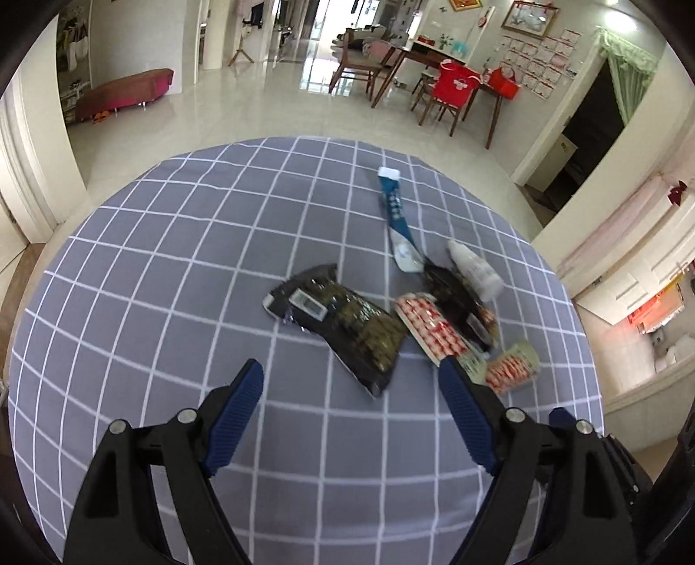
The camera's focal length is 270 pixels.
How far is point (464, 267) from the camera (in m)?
0.195
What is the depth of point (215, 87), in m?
1.896
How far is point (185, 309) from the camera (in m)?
0.130
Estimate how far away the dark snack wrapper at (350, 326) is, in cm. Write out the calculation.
True size ≈ 7.8 cm
Edges: (290, 278), (395, 362)
Size in the image = sqrt((395 - 290)^2 + (362 - 278)^2) = 134 px
Depth = focal length * true size / size in the image = 270 * 7.8 / 134 = 15.7 cm
